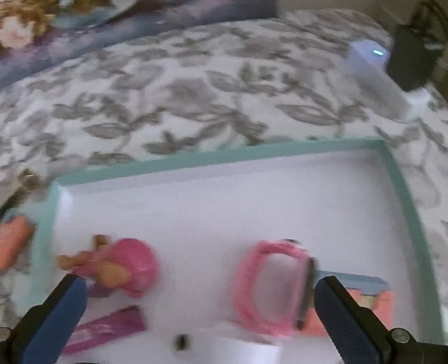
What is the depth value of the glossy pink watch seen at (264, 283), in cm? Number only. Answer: 18.1
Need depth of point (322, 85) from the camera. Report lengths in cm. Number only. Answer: 28.6
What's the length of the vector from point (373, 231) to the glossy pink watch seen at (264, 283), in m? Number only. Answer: 0.097
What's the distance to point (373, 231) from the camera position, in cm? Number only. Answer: 19.2
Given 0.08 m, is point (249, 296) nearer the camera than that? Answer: no
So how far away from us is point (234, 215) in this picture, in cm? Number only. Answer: 21.1
